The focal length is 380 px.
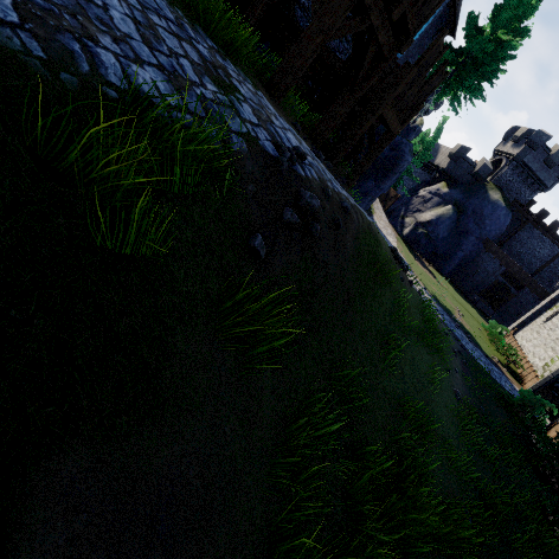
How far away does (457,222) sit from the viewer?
134 ft

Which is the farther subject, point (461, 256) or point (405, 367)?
point (461, 256)

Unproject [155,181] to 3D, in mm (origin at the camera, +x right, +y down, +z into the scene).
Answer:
(-825, -655, 2516)

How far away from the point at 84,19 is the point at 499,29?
30.1 metres

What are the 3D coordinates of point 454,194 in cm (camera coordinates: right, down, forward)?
(1928, -942, 4150)

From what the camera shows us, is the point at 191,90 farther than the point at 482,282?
No

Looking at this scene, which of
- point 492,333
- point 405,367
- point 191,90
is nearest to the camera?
point 191,90

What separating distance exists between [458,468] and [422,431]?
123 cm

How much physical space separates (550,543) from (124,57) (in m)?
11.9

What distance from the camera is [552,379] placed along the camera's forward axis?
21799 mm

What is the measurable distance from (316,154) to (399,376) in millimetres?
4597

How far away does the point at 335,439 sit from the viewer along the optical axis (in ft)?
14.4

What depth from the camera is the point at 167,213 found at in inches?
102

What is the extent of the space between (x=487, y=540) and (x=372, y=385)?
14.3 ft

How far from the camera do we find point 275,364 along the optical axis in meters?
3.77

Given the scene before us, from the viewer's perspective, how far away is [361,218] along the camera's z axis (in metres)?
6.61

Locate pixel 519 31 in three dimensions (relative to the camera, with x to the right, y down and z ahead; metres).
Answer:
(17.91, -18.58, 27.74)

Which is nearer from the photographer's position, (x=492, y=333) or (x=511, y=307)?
(x=492, y=333)

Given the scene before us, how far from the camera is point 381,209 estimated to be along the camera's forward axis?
37.3 meters

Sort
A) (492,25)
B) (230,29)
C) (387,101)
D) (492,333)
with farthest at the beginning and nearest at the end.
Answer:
(492,333)
(492,25)
(387,101)
(230,29)

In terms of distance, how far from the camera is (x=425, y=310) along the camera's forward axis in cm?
1215

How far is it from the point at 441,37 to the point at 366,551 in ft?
38.5

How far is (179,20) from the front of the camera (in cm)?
463
